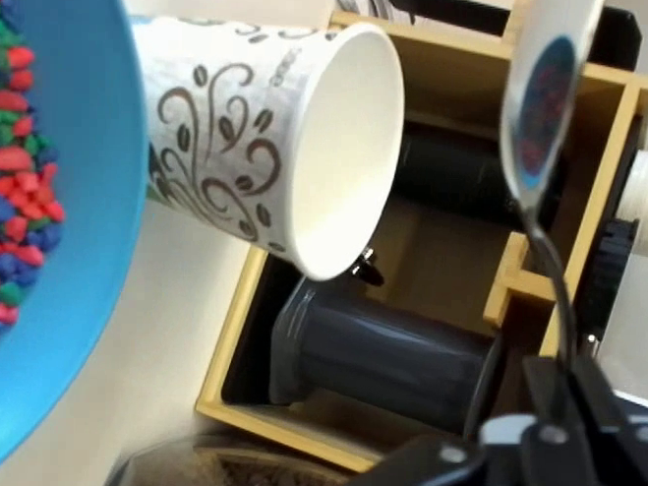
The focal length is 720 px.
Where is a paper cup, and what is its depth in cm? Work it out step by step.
Position in the image: (273, 98)
Edge pixels: (262, 247), (269, 27)
Span in the image = √((269 - 262)² + (247 - 27)²) = 220 px
True span ≈ 7.2 cm
Depth = focal length × true span / span in the image = 720 × 7.2 / 220 = 23.6 cm
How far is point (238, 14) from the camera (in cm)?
35.3
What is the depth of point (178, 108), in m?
0.233
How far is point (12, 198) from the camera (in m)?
0.213
